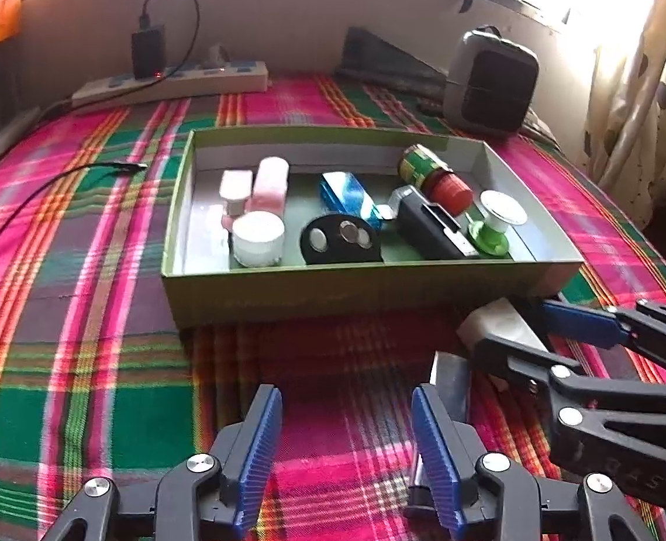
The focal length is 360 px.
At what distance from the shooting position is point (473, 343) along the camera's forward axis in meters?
0.163

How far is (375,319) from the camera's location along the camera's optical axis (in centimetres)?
17.8

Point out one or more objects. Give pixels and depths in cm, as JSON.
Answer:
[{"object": "plaid cloth", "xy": [53, 371], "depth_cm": 12.9}, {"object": "red-capped bottle", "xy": [433, 178], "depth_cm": 23.7}, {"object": "white jar", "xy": [258, 238], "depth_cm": 17.8}, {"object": "white charger", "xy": [500, 324], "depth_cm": 16.1}, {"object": "box", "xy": [375, 283], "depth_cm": 16.2}, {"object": "black holder", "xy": [436, 228], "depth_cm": 20.4}]

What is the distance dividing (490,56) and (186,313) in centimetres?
41.0

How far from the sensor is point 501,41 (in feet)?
1.100

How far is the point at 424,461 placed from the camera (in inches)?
3.54

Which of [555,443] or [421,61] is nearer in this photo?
[555,443]

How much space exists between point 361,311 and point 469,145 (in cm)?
19.8

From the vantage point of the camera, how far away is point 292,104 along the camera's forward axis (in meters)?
0.381

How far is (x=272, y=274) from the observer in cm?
14.3

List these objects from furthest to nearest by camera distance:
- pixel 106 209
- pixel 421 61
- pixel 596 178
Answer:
pixel 596 178
pixel 421 61
pixel 106 209

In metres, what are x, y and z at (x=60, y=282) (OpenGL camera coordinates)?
(-0.158, -0.003, -0.166)

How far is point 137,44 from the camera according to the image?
0.326m

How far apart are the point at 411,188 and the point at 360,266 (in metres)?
0.100

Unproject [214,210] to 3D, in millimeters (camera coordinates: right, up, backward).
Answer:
(-75, 39, -219)

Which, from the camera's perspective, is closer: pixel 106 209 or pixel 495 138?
pixel 106 209

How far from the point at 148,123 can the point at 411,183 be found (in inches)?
10.80

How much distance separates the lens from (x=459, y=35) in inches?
18.79
